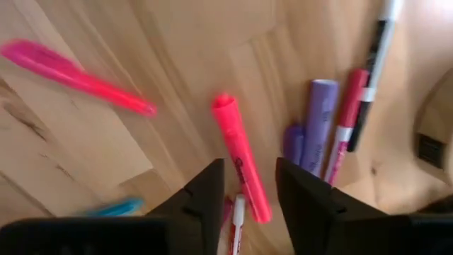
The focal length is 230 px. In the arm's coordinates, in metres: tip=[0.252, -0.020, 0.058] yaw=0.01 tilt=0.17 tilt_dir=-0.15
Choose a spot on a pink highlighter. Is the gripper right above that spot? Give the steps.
Pink highlighter: pixel (241, 156)
Going straight down, the gripper lands at: (230, 122)
Gap right in the picture ~ 0.009 m
Gap up in the picture ~ -0.028 m
Picture right, in the arm's axes = (cos(yaw), sin(yaw)) = (cos(0.01), sin(0.01)) = (1.000, 0.010)
Picture up, in the arm's axes = (-sin(yaw), cos(yaw)) = (-0.010, 1.000)
Move = gap right * picture right + gap up * picture up = 0.009 * (1.000, 0.010) + (-0.028) * (-0.010, 1.000) = (0.009, -0.028) m
Target = tip + move = (0.252, -0.020) + (0.009, -0.028) = (0.261, -0.048) m
Distance to move = sqrt(0.009**2 + (-0.028)**2) = 0.029 m
Lined up (within 0.02 m)? 0.029 >= 0.02, so no
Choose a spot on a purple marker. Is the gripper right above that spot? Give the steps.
Purple marker: pixel (319, 121)
Going straight down, the gripper lands at: (230, 122)
Gap right in the picture ~ 0.069 m
Gap up in the picture ~ -0.003 m
Picture right, in the arm's axes = (cos(yaw), sin(yaw)) = (cos(0.01), sin(0.01)) = (1.000, 0.010)
Picture up, in the arm's axes = (-sin(yaw), cos(yaw)) = (-0.010, 1.000)
Move = gap right * picture right + gap up * picture up = 0.069 * (1.000, 0.010) + (-0.003) * (-0.010, 1.000) = (0.069, -0.002) m
Target = tip + move = (0.252, -0.020) + (0.069, -0.002) = (0.321, -0.022) m
Distance to move = sqrt(0.069**2 + (-0.002)**2) = 0.069 m
Lined up (within 0.02 m)? 0.069 >= 0.02, so no
